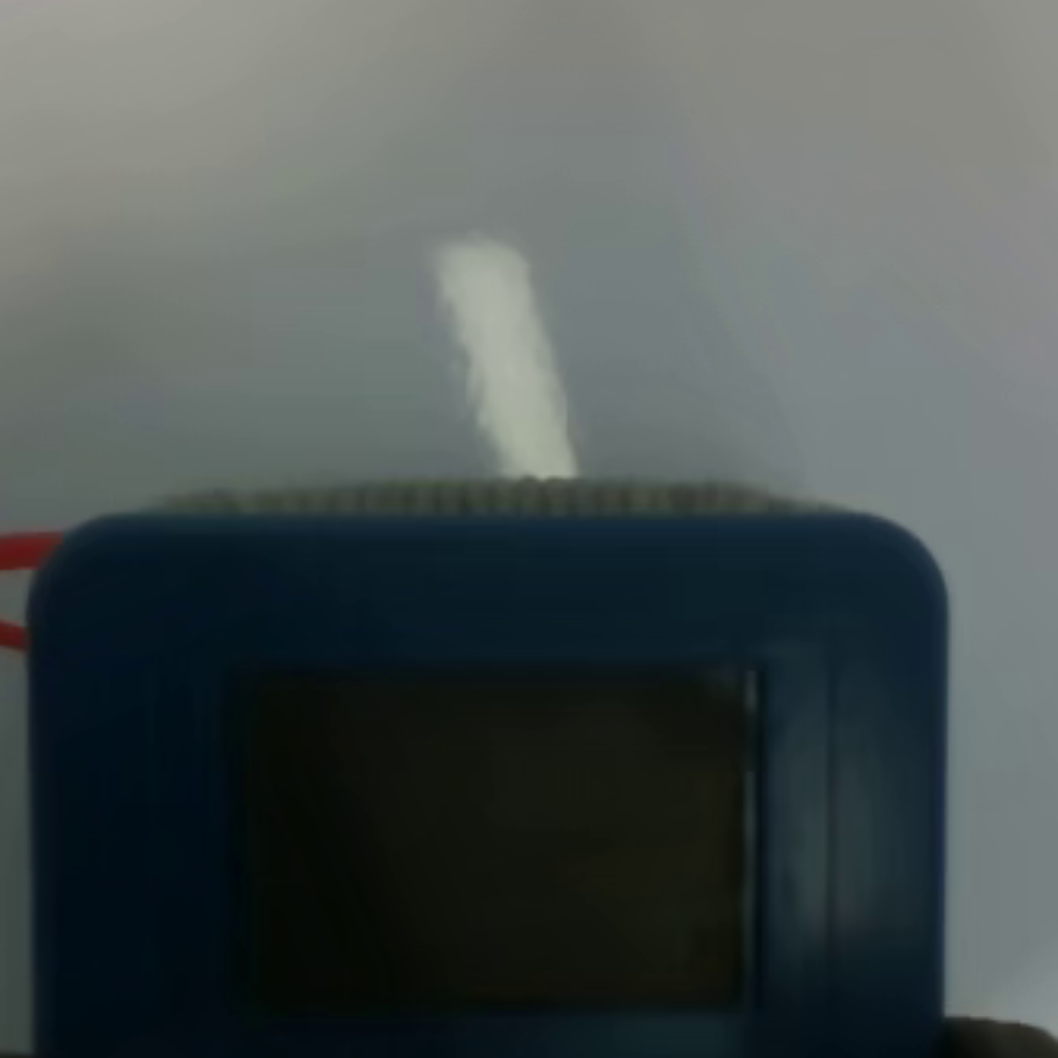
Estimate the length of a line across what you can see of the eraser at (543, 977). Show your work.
True span ≈ 5.3 cm
Opposite edges: (36, 977), (939, 977)
Apparent span = 939 − 36 = 903 px
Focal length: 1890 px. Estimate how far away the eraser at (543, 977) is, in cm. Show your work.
Distance = focal length × true span / apparent span = 1890 × 5.3 / 903 = 11.1 cm
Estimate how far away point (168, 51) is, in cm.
14.0
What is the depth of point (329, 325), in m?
0.142
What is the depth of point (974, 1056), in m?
0.111
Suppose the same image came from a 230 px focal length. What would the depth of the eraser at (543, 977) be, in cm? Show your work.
Distance = focal length × true span / apparent span = 230 × 5.3 / 903 = 1.3 cm
